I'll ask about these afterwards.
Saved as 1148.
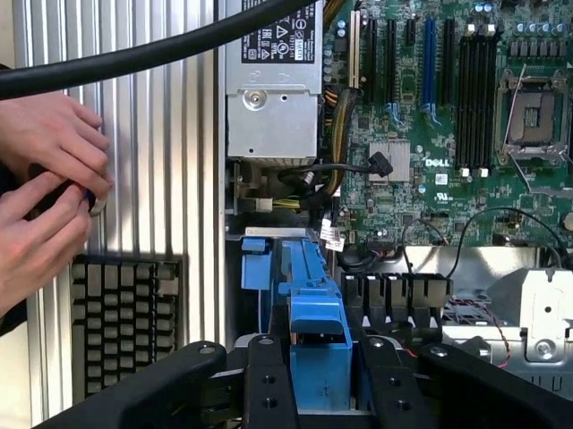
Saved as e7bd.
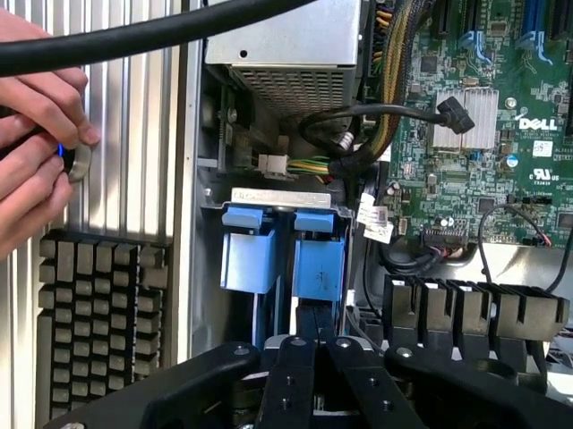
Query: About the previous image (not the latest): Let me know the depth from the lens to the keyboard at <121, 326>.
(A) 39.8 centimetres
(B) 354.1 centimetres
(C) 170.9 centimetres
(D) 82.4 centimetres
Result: A
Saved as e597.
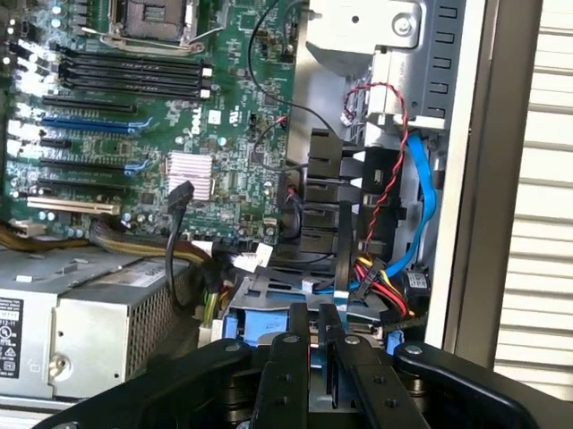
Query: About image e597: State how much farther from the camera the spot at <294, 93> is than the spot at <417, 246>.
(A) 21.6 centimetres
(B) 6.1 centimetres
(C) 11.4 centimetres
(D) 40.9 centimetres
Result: C
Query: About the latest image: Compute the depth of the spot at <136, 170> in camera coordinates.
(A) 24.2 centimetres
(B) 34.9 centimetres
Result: B
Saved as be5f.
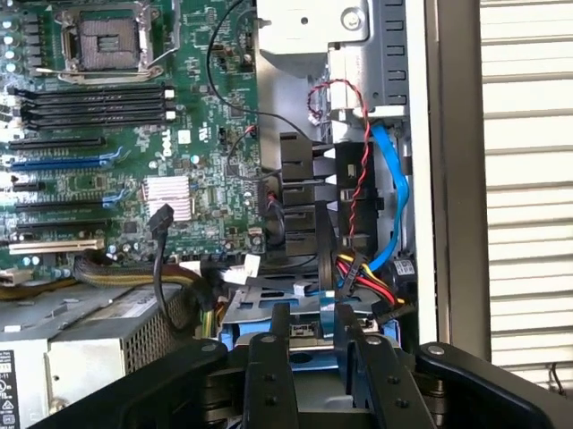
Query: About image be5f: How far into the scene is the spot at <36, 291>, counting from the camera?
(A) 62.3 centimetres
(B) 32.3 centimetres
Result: B
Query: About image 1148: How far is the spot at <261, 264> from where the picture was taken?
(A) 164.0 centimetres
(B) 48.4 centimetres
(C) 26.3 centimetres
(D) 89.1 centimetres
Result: C
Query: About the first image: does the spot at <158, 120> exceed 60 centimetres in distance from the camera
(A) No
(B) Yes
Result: A
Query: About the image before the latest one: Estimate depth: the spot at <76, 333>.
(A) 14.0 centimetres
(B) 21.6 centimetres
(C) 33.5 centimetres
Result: B
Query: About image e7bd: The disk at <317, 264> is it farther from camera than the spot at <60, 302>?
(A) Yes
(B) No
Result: B
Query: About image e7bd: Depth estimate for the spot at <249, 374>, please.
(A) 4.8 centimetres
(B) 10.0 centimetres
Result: B
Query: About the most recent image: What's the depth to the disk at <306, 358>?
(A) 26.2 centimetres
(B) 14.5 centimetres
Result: A
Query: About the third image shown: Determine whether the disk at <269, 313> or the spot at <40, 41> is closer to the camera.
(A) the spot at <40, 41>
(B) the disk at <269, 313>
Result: B
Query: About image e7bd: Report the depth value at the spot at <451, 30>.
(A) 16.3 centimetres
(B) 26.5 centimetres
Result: B
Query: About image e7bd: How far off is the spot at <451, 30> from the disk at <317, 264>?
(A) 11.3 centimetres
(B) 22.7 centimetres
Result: B
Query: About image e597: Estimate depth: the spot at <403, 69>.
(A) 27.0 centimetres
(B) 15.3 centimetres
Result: A
